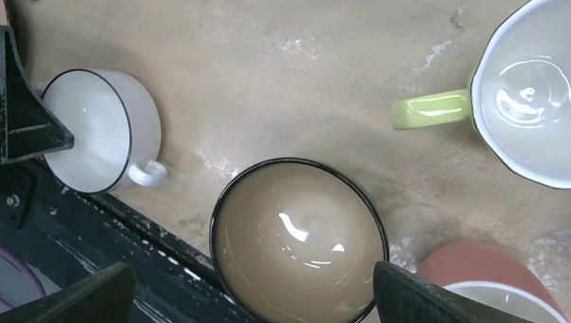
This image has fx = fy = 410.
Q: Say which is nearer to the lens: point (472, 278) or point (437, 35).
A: That's point (472, 278).
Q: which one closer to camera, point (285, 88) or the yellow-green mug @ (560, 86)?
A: The yellow-green mug @ (560, 86), it seems.
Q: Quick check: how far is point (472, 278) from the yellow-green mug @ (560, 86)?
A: It comes to 5.6 in.
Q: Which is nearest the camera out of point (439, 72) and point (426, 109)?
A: The closer one is point (426, 109).
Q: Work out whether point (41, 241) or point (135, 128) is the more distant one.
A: Point (41, 241) is the farther one.
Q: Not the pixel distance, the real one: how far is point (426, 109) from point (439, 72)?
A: The distance is about 4.1 in.
